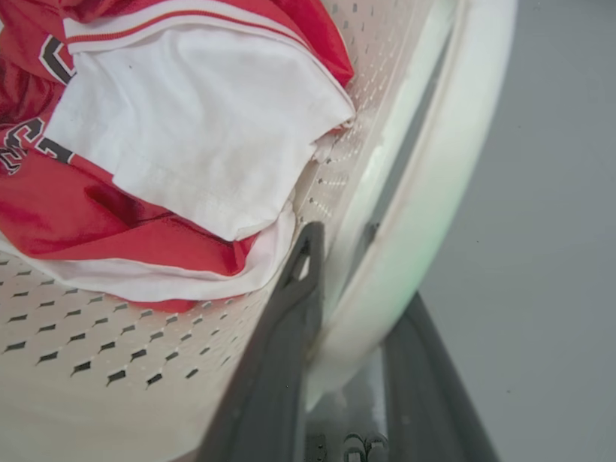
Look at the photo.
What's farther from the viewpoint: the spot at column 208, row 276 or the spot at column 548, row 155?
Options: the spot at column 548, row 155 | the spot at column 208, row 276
the spot at column 548, row 155
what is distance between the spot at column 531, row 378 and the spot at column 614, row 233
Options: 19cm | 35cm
19cm
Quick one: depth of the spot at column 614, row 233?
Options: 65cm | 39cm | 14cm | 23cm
39cm
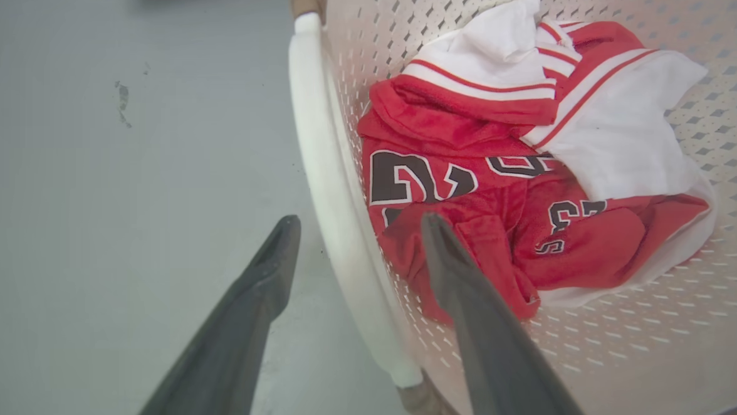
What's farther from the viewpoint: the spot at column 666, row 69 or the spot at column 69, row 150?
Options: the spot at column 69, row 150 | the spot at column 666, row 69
the spot at column 69, row 150
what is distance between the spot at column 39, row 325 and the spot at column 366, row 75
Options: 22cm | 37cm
37cm
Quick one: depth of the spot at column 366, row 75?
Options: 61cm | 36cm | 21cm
21cm
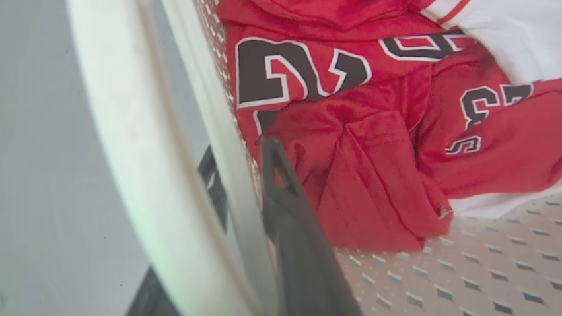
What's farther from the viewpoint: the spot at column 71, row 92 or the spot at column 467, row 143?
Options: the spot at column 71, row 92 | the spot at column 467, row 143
the spot at column 71, row 92
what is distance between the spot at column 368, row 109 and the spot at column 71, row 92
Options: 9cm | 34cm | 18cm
34cm
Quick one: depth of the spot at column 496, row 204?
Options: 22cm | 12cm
22cm
